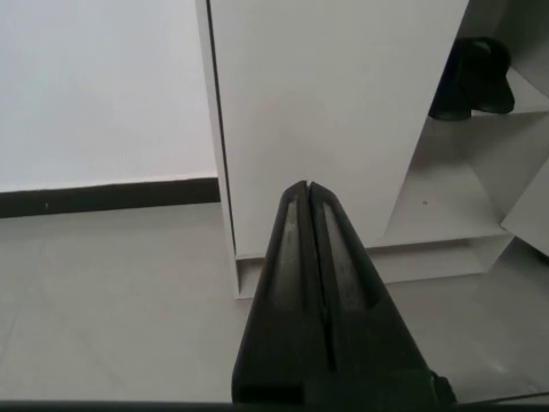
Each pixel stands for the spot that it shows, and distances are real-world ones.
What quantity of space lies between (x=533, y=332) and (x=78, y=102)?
0.816 metres

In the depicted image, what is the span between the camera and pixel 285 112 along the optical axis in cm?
36.1

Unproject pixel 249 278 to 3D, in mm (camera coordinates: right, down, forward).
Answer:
(-41, 120, 612)

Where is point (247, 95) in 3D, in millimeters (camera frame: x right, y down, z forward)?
(-25, -101, 340)

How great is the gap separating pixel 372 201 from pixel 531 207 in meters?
0.240

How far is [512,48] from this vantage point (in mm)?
539

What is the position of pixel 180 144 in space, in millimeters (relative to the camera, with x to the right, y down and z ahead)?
(-163, -105, 639)

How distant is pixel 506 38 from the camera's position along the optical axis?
1.816 ft

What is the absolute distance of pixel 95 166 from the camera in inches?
25.34

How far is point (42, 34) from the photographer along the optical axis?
0.499m

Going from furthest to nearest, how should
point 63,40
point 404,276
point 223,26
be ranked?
1. point 404,276
2. point 63,40
3. point 223,26

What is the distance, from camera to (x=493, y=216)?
587 millimetres

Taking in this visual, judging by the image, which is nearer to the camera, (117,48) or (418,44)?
(418,44)

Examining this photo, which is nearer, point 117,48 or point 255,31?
point 255,31

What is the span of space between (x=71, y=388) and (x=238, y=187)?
1.269 ft

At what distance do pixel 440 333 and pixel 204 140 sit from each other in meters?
0.506

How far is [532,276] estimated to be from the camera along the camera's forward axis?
26.01 inches

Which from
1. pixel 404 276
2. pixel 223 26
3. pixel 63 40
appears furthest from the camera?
pixel 404 276

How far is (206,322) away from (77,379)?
19.7cm

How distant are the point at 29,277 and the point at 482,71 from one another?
2.512 ft

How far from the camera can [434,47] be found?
33.8cm

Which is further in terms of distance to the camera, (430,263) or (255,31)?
(430,263)

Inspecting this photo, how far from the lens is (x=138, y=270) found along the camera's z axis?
2.085ft
